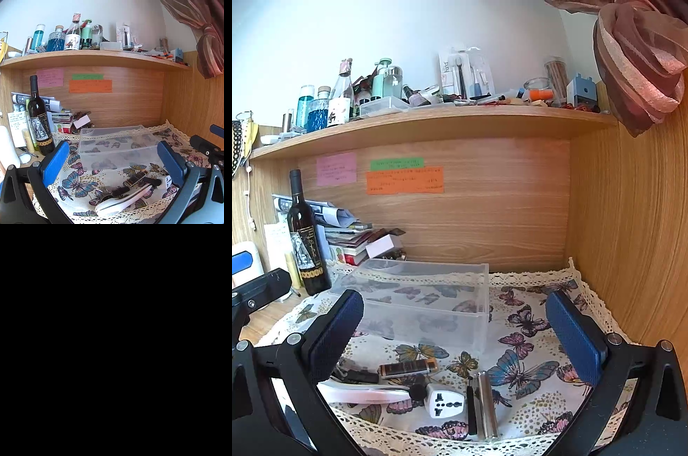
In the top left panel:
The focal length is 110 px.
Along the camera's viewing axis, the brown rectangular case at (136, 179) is 9.5 inches out.
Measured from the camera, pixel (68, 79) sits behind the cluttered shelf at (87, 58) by 5.8 inches.
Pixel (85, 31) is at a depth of 13.2 inches.
